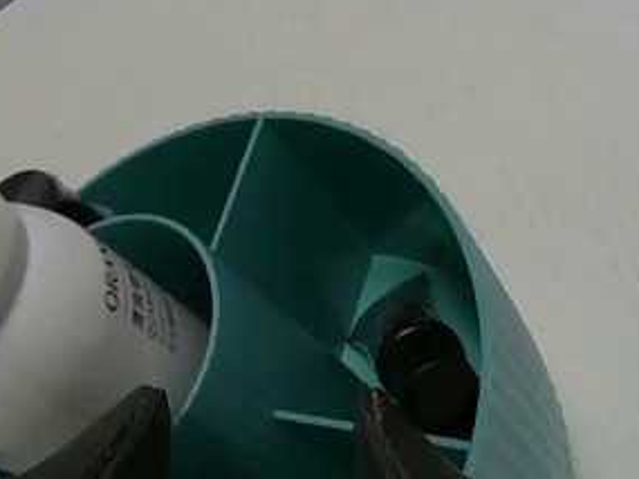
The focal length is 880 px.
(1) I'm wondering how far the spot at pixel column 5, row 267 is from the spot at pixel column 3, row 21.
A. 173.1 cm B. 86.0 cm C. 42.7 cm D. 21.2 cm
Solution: C.
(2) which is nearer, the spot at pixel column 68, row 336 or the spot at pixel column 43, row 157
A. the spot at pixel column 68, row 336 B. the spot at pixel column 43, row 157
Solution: A.
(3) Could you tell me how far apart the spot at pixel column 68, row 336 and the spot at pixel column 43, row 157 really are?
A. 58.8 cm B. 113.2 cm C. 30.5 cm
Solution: C.
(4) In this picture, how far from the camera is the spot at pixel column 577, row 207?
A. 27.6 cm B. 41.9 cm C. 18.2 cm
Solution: A.
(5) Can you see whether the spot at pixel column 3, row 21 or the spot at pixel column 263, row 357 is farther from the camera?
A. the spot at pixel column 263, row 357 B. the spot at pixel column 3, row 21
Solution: B.
